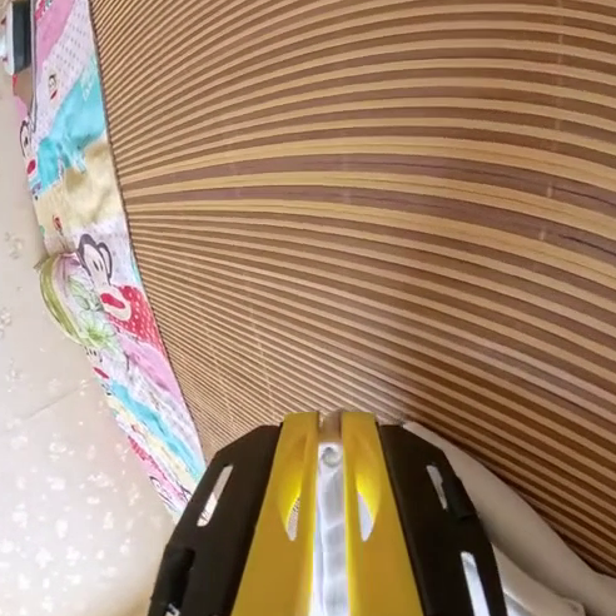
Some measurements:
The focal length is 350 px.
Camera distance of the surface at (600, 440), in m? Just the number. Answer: 0.091
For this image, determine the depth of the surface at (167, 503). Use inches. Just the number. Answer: 45.7
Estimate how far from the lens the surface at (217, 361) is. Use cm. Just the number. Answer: 30.7
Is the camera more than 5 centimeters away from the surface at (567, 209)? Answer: Yes
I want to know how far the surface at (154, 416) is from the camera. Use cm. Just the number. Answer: 65.0
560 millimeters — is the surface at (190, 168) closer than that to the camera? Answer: Yes
